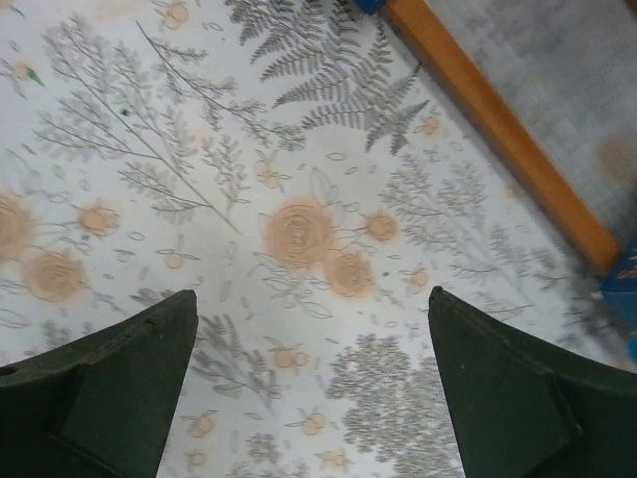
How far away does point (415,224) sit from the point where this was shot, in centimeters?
The camera is 28.1 cm from point (415,224).
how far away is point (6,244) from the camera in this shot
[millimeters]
Around 219 mm.
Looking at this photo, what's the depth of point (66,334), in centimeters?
Somewhere near 22.4 cm.
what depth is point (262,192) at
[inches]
Looks like 10.1 in.
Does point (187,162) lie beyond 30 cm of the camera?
No.
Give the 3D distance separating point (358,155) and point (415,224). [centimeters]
About 6.1 cm, straight-line.
